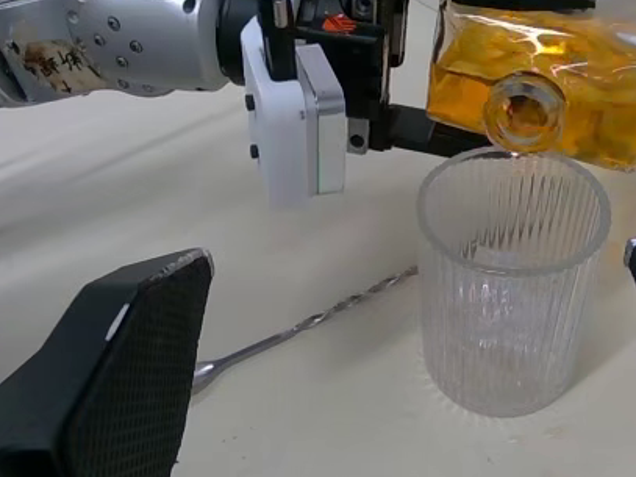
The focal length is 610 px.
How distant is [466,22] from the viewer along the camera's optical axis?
0.716 ft

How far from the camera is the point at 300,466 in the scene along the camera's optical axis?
0.827ft

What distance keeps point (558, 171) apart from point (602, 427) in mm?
108

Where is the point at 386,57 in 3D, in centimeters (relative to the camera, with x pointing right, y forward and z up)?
(2.7, 24.0, 7.2)

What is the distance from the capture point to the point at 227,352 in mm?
296

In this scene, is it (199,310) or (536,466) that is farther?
(536,466)

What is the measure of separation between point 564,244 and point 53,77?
23.0 cm

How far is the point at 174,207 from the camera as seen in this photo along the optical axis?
37.7 cm

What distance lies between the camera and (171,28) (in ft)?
0.797

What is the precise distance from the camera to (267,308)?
1.025 feet

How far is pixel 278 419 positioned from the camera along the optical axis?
268mm

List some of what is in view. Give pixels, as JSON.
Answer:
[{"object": "glass", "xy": [513, 279]}]

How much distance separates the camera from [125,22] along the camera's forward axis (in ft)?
0.812

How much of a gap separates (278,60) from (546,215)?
0.391ft

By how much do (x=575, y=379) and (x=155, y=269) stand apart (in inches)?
9.07

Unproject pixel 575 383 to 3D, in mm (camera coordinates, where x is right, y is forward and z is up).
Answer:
(113, 261, -64)

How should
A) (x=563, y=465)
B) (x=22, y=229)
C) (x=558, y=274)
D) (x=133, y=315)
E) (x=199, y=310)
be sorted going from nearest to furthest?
(x=133, y=315) < (x=199, y=310) < (x=558, y=274) < (x=563, y=465) < (x=22, y=229)

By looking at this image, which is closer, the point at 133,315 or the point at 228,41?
the point at 133,315
